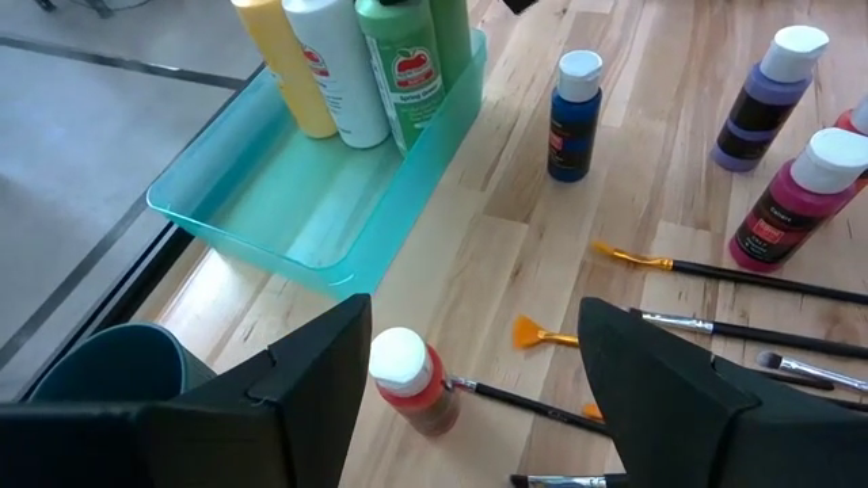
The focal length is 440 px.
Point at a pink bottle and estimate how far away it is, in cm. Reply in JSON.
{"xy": [811, 189], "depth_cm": 22.7}
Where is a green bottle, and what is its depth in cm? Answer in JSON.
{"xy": [396, 22], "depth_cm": 27.7}
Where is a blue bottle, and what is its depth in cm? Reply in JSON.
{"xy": [577, 95], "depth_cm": 28.5}
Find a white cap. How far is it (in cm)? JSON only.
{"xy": [579, 67], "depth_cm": 27.7}
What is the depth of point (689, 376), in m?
0.067
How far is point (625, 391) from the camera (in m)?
0.084
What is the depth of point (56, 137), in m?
2.086
